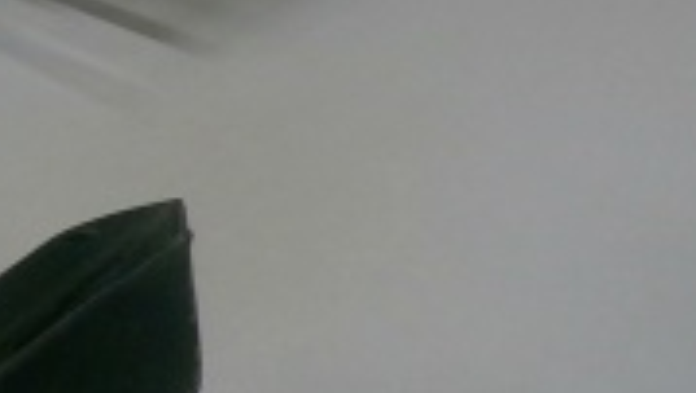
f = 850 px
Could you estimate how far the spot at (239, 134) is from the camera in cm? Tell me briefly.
I'd estimate 31.6 cm.
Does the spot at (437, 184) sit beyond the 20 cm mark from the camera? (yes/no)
Yes
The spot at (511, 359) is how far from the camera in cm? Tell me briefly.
About 21.2 cm from the camera.
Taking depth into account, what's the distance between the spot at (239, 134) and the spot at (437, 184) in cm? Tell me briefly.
They're about 8.3 cm apart.
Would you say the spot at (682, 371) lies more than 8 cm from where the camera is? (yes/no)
Yes
